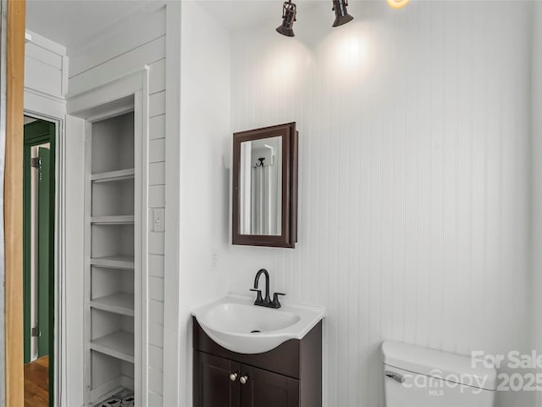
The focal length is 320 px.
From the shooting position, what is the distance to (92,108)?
2.17m

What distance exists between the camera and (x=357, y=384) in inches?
68.8

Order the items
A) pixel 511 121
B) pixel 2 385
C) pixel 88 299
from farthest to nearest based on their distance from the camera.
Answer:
pixel 88 299 > pixel 511 121 > pixel 2 385

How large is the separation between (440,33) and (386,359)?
161 centimetres

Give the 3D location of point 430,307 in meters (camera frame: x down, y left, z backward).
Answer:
(0.51, -0.78, -1.60)

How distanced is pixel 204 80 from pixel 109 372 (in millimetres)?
2309

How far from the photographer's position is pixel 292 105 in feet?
6.44

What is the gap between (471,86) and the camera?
5.03 feet

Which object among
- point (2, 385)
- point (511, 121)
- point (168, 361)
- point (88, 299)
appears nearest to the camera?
point (2, 385)

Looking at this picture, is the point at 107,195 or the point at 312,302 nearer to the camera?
the point at 312,302

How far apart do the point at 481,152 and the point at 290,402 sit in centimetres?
148

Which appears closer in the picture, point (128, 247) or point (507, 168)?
point (507, 168)

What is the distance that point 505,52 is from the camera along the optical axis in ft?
4.85

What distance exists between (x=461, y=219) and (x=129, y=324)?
2.51m

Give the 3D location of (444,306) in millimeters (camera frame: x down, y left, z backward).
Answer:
(496, -835, -1568)

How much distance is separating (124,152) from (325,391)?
91.7 inches

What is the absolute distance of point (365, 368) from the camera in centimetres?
173

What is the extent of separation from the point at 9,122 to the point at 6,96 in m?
0.07

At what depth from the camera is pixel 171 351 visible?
178 cm

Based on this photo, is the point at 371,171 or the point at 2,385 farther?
the point at 371,171

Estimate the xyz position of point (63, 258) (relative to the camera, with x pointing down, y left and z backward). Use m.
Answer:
(0.39, 1.46, -2.23)

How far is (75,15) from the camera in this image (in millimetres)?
1935

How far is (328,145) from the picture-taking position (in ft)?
6.09
